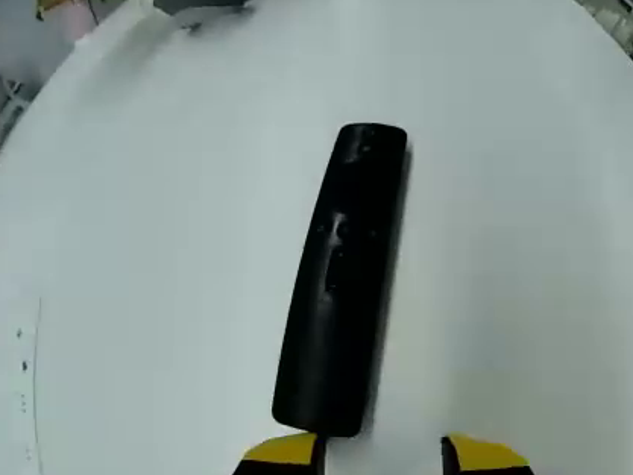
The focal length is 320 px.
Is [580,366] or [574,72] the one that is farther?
[574,72]

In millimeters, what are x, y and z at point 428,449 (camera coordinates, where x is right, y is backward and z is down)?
(44, -108, 89)

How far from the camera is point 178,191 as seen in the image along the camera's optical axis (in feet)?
0.653

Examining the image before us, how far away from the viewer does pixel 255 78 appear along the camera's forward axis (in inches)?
9.31

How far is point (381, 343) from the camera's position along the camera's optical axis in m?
0.132

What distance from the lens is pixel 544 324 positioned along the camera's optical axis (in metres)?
0.117

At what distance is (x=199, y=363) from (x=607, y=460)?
215mm

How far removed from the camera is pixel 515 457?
0.213 ft

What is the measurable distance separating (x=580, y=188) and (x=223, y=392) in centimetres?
22.7

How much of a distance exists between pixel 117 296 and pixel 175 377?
0.072 m

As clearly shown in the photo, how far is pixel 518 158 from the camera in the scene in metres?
0.158

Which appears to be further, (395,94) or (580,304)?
(395,94)

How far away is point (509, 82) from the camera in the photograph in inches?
7.37

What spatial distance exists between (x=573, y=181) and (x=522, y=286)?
8.1cm

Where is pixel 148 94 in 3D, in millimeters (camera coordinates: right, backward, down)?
(-181, -276, -148)

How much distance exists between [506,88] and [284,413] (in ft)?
0.797

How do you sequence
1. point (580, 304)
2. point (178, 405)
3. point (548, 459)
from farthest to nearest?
point (178, 405) → point (580, 304) → point (548, 459)

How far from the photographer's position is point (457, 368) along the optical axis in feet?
0.393

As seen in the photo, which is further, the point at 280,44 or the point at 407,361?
the point at 280,44

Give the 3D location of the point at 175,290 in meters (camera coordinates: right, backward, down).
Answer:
(-0.081, -0.168, 0.027)

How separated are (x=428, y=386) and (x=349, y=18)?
1.019ft

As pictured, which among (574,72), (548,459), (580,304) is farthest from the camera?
(574,72)

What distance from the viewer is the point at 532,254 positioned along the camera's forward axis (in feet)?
0.436
